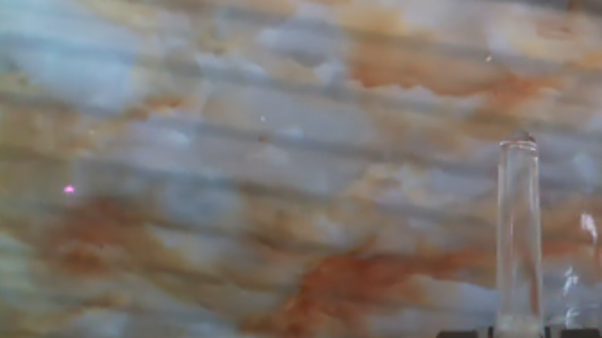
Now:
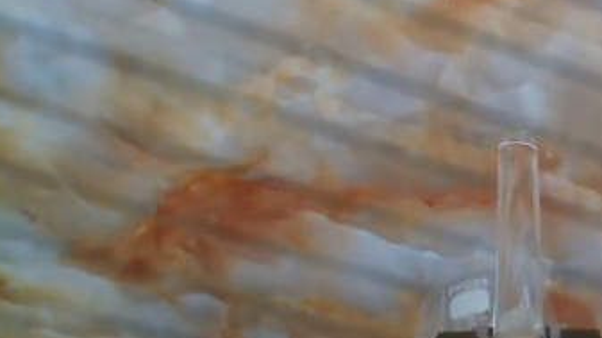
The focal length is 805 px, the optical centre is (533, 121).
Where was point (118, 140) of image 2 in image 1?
[259, 243]
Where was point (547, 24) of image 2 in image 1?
[587, 104]
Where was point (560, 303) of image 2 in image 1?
out of view
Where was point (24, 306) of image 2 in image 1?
out of view
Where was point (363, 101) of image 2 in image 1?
[442, 188]
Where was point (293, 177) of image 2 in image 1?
[400, 252]
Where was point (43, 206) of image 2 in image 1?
[215, 296]
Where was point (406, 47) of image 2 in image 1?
[469, 142]
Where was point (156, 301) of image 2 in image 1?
out of view
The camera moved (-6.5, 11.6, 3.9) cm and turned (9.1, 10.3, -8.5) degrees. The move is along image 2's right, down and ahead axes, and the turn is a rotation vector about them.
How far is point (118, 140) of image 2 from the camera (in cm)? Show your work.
In image 1: (259, 243)
Lens distortion: small
With the camera's turn undone = (259, 243) rotated by (-9.1, -10.3, 8.5) degrees = (44, 335)
Disparity in y = 335 - 140 = 195 px
Pixels from centre = 335 - 121 = 214 px
Depth = (focal length × move down - pixels from centre × move ahead) / disparity = (805 × 11.6 - 214 × 3.9) / 195 = (9338 - 834.6) / 195 = 8503.4 / 195 = 43.6 cm
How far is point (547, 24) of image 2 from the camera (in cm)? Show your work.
In image 1: (587, 104)
Lens distortion: small
With the camera's turn undone = (587, 104) rotated by (-9.1, -10.3, 8.5) degrees = (434, 230)
Disparity in y = 230 - 24 = 206 px
Pixels from centre = 230 - 121 = 109 px
Depth = (focal length × move down - pixels from centre × move ahead) / disparity = (805 × 11.6 - 109 × 3.9) / 206 = (9338 - 425.1) / 206 = 8912.9 / 206 = 43.3 cm
